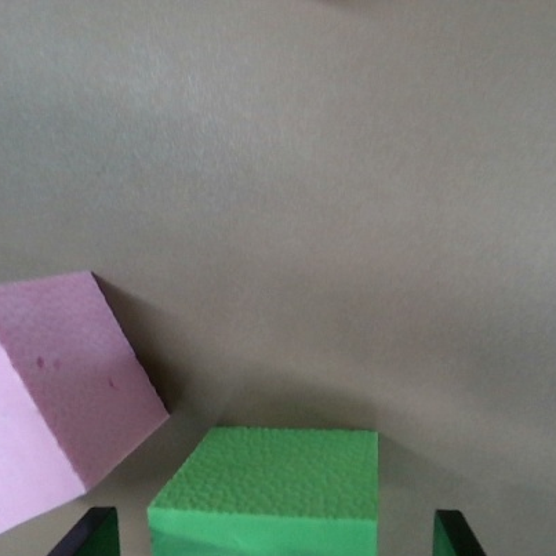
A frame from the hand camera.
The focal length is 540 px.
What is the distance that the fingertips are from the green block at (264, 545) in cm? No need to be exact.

3 centimetres.

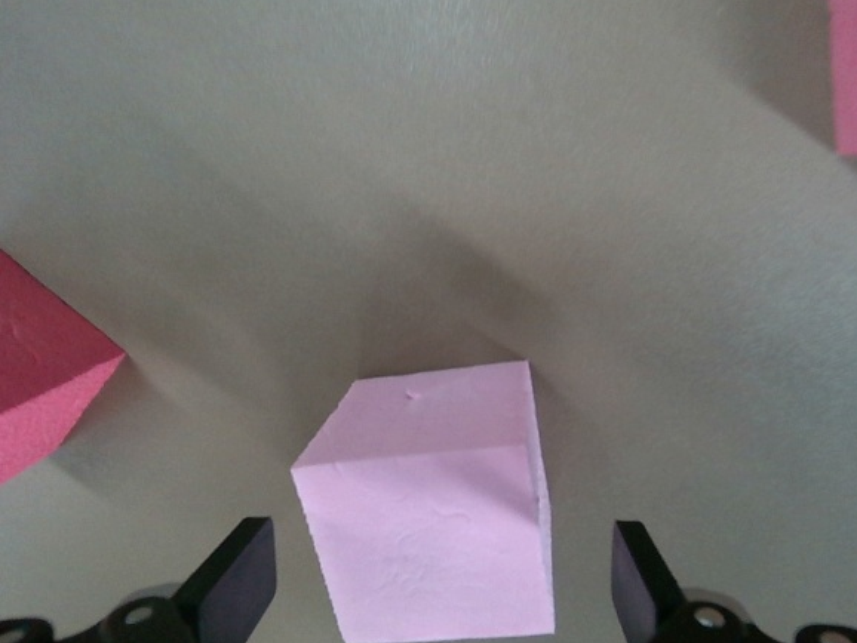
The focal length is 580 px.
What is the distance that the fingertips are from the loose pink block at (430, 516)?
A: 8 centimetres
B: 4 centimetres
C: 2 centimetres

C: 2 centimetres

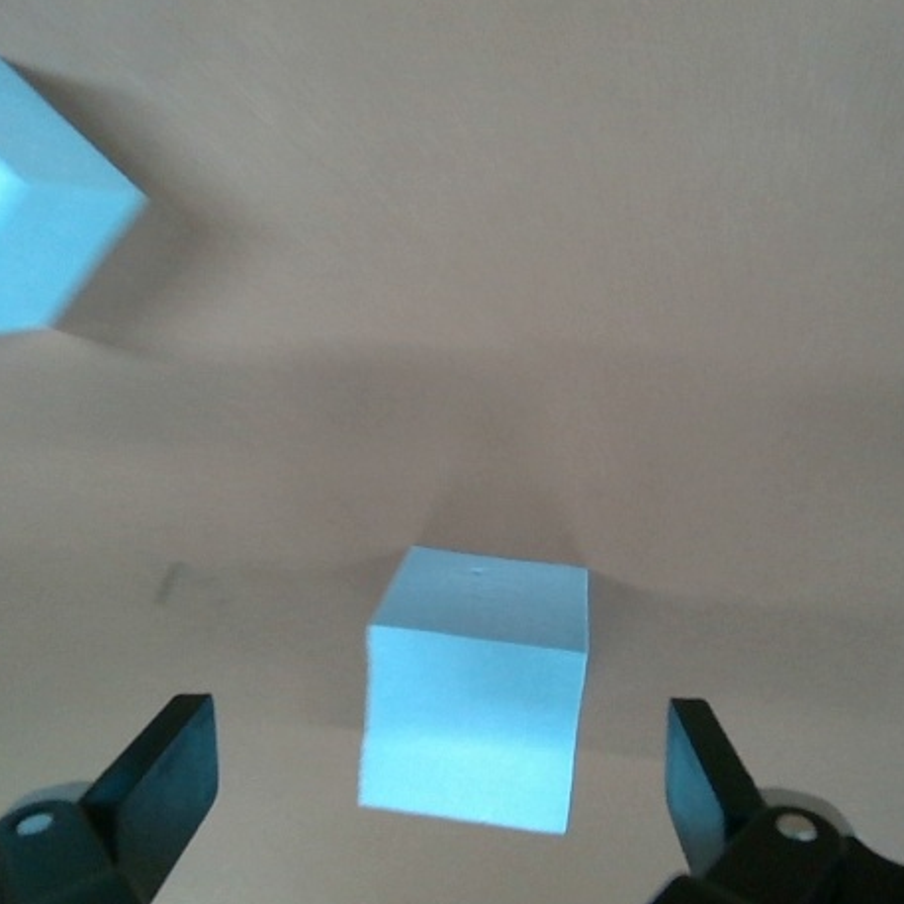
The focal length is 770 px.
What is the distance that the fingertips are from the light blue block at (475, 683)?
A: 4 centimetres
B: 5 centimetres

A: 4 centimetres

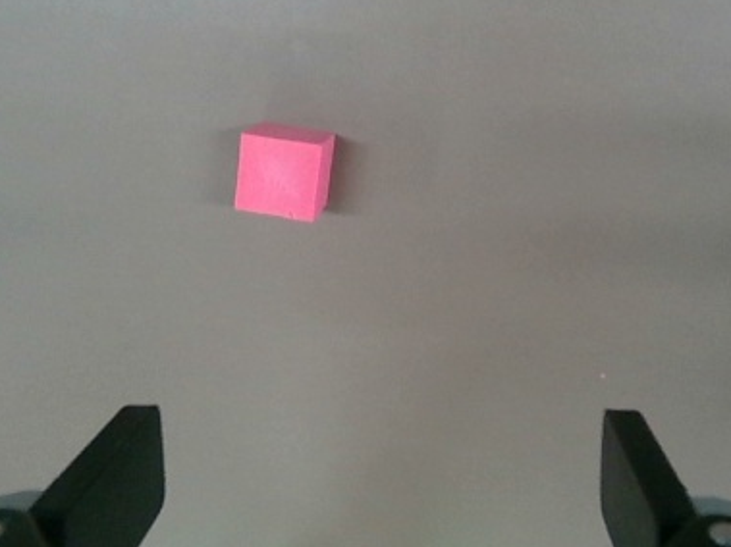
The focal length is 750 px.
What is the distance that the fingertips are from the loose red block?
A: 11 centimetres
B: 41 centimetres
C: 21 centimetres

B: 41 centimetres

